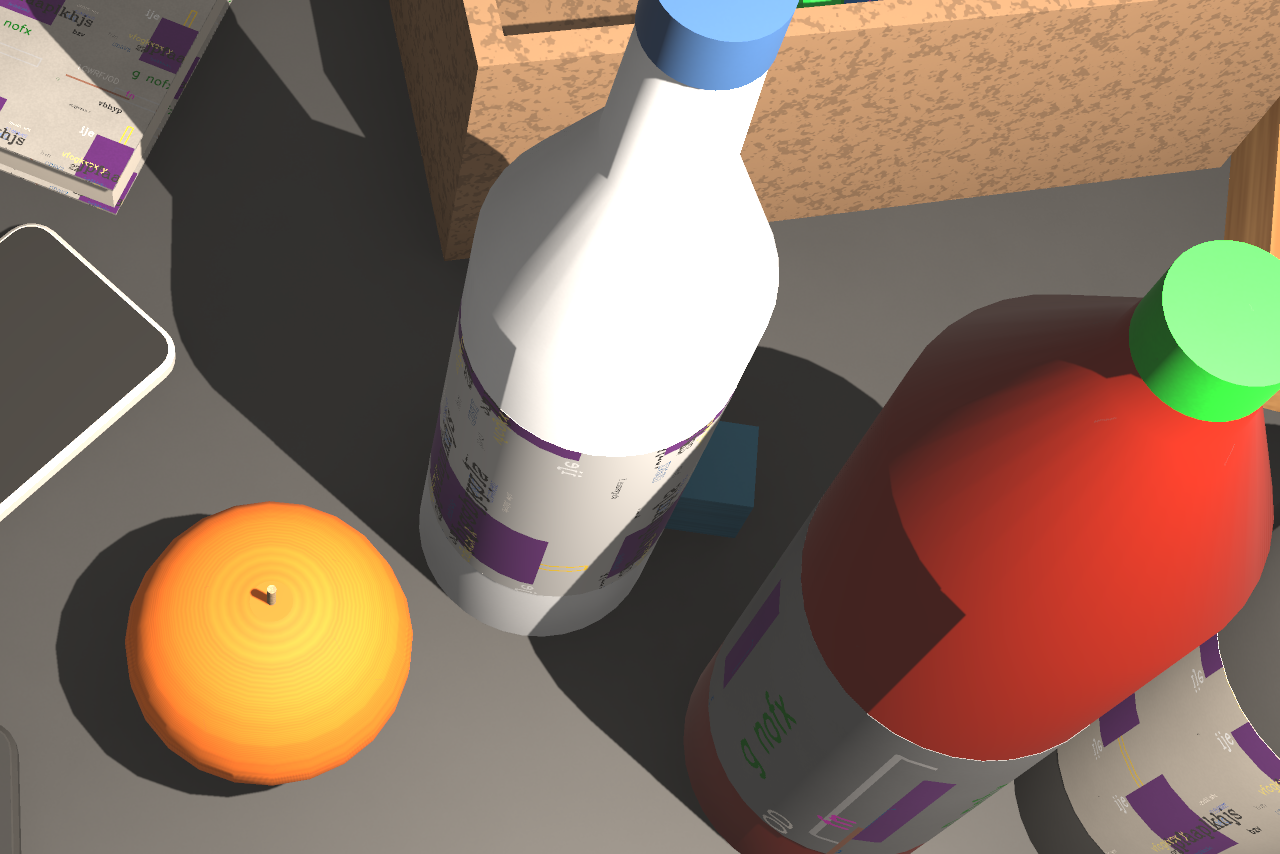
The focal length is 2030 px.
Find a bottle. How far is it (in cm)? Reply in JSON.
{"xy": [999, 561], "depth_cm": 41.6}
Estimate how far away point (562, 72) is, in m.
0.604
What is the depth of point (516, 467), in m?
0.536
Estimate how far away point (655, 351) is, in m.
0.474
